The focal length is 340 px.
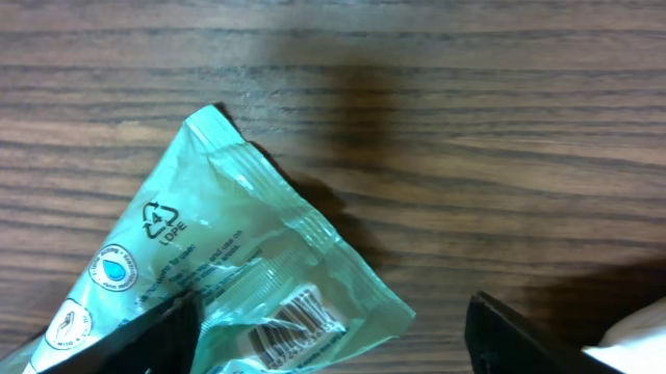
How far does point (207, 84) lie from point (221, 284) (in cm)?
5.6

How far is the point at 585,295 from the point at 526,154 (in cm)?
6.1

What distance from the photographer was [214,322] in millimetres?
101

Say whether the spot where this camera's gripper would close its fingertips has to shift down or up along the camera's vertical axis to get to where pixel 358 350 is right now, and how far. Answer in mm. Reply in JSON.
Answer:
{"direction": "down", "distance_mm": 20}

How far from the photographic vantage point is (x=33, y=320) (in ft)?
0.381

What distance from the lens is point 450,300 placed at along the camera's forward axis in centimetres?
11.8

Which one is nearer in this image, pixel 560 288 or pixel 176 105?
pixel 176 105

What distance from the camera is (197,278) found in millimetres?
95

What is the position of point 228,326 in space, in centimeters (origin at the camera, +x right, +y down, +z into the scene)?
(-3.1, 4.3, 10.1)

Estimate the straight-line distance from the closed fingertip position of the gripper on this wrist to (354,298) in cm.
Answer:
1.7

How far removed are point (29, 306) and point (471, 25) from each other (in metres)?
0.166

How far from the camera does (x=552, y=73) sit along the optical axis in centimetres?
9.4

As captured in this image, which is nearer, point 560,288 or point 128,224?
point 128,224

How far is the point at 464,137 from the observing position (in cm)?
9.9

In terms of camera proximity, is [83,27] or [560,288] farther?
[560,288]

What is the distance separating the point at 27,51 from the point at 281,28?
0.221 feet

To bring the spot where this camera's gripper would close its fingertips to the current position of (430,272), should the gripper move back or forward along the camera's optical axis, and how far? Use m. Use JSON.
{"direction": "forward", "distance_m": 0.019}

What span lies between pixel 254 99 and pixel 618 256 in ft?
0.428

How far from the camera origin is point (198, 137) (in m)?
0.095

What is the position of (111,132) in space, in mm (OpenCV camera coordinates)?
(-62, -15, 96)

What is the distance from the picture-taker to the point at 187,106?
0.309 ft

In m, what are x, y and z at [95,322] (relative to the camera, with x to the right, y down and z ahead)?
(-0.063, 0.037, 0.089)

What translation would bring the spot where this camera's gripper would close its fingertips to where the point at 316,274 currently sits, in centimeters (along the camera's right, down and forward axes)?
(-0.4, -0.7, 0.9)

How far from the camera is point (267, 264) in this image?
3.88 inches

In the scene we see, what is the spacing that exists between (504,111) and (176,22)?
0.093 meters
